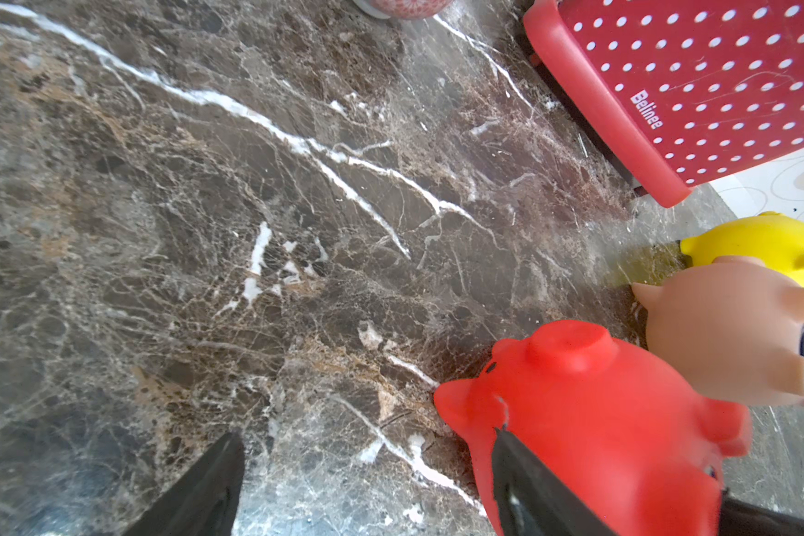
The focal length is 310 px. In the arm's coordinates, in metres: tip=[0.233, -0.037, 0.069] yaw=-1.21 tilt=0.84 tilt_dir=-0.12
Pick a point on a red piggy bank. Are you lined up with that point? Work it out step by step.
Red piggy bank: pixel (595, 403)
Spot straight below the gripper: (305, 418)
Offset right in the picture ≈ 0.091 m
Offset up in the picture ≈ 0.009 m
Picture right, in the arm's axes = (cos(yaw), sin(yaw)) = (cos(-1.21), sin(-1.21)) = (0.353, -0.936)
Picture up, in the arm's axes = (-sin(yaw), cos(yaw)) = (0.936, 0.353)
Move = offset right · picture right + offset up · picture up = 0.091 · (0.353, -0.936) + 0.009 · (0.936, 0.353) = (0.041, -0.082) m
Target = tip + move = (0.233, -0.037) + (0.041, -0.082) = (0.274, -0.119) m
Distance to move = √(0.041² + (-0.082)²) = 0.092 m
Lined up (within 0.02 m)? 0.092 ≥ 0.02, so no
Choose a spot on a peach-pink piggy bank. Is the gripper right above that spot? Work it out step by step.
Peach-pink piggy bank: pixel (729, 313)
Spot straight below the gripper: (305, 418)
Offset right in the picture ≈ 0.327 m
Offset up in the picture ≈ 0.058 m
Picture right, in the arm's axes = (cos(yaw), sin(yaw)) = (cos(-1.21), sin(-1.21)) = (0.353, -0.936)
Picture up, in the arm's axes = (-sin(yaw), cos(yaw)) = (0.936, 0.353)
Move = offset right · picture right + offset up · picture up = 0.327 · (0.353, -0.936) + 0.058 · (0.936, 0.353) = (0.170, -0.286) m
Target = tip + move = (0.233, -0.037) + (0.170, -0.286) = (0.403, -0.323) m
Distance to move = √(0.170² + (-0.286)²) = 0.333 m
Lined up (within 0.02 m)? 0.333 ≥ 0.02, so no
